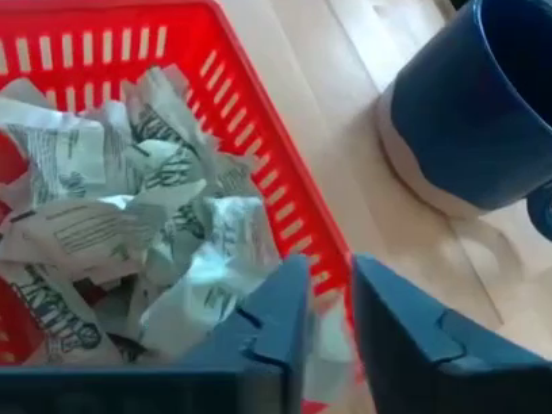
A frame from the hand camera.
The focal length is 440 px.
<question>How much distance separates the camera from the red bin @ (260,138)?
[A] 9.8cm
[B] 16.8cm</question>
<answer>B</answer>
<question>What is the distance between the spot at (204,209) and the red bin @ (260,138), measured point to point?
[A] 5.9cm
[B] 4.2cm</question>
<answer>B</answer>
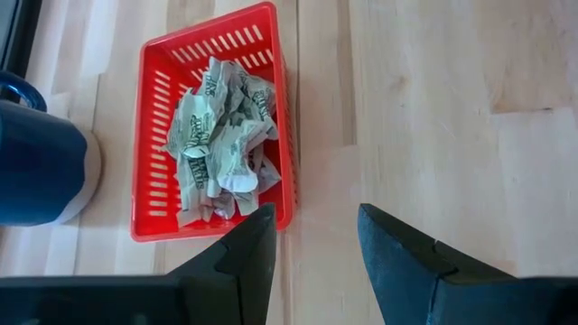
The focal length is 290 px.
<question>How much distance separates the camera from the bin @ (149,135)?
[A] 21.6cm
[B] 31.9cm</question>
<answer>A</answer>
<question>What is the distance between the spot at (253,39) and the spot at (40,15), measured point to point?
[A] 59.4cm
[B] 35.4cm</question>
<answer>B</answer>
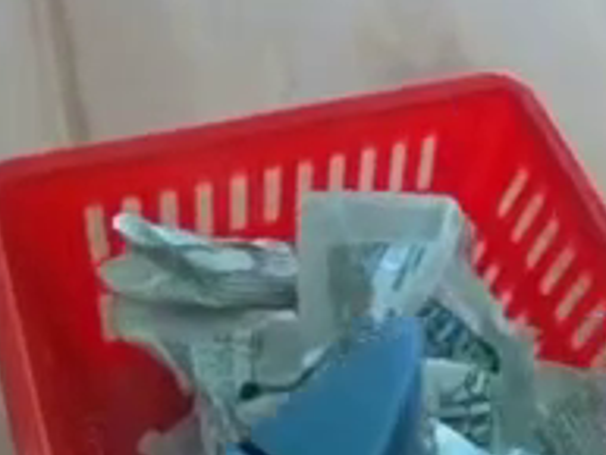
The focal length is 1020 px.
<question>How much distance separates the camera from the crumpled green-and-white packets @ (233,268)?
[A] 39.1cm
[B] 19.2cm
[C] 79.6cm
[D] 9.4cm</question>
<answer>B</answer>
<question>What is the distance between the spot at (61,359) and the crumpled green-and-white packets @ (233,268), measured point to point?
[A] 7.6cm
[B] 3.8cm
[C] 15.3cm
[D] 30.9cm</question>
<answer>B</answer>
